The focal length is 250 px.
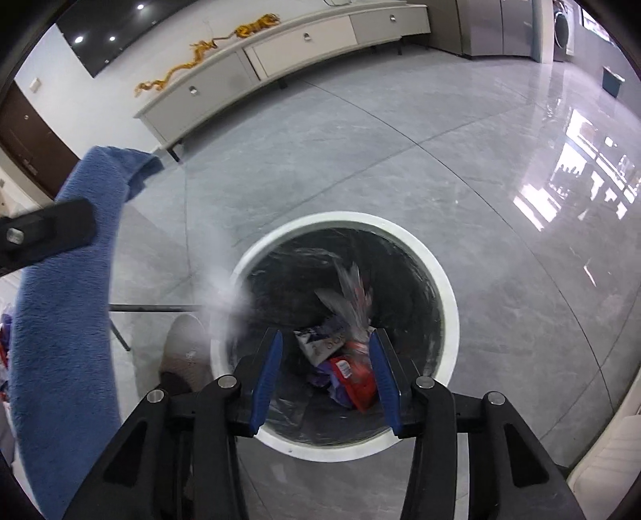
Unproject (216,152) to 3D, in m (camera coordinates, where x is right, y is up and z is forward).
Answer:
(-0.501, 0.552, 0.963)

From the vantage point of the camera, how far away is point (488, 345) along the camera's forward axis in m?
0.37

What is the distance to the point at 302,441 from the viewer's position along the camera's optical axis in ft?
0.58

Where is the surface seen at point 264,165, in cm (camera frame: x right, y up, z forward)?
(-21.1, 36.9, 78.2)

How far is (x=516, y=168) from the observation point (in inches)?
19.92

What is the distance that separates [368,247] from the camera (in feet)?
0.89

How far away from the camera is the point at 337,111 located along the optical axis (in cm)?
83.0

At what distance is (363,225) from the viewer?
25.0 cm

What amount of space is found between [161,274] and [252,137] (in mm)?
669

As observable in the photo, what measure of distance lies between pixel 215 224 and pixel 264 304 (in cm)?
54.3

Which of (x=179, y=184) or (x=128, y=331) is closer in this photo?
(x=128, y=331)

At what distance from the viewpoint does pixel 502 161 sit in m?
0.53

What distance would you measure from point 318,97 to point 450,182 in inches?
30.92

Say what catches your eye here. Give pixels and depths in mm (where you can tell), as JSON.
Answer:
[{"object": "red wrapper", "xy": [356, 384], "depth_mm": 294}, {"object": "blue fleece cloth", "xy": [68, 319]}, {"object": "blurred silvery wrapper", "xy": [352, 296], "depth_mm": 327}]

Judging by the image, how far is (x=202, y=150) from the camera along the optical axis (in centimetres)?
103.8

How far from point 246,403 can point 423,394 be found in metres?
0.06

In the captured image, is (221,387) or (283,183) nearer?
(221,387)

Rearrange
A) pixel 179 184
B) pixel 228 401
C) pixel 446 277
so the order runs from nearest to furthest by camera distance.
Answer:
pixel 228 401 < pixel 446 277 < pixel 179 184
